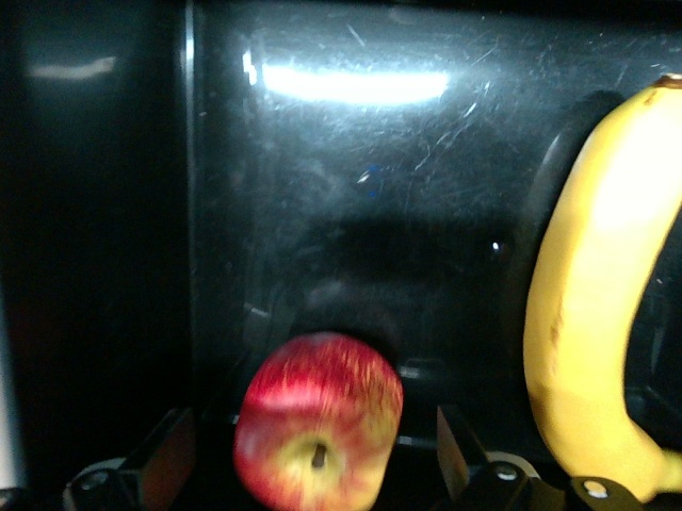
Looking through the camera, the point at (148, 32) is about 160 millimeters away.
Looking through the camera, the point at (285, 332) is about 212 millimeters away.
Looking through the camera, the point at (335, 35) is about 176 millimeters away.
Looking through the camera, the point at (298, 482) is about 156 millimeters away.
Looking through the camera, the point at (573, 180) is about 165 millimeters away.
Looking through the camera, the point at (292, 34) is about 177 millimeters away.
